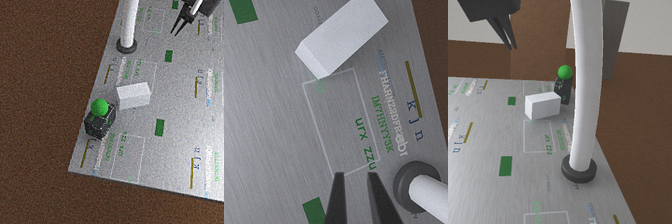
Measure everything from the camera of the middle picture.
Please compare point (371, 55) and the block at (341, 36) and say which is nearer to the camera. the block at (341, 36)
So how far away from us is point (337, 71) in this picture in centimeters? 35.9cm
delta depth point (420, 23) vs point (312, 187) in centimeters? 104.3cm
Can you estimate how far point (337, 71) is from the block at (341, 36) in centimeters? 7.8cm
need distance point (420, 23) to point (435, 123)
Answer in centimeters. 118.4cm
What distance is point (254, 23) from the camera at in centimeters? 32.0cm
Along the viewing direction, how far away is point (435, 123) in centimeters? 42.1cm
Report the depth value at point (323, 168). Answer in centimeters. 36.1cm
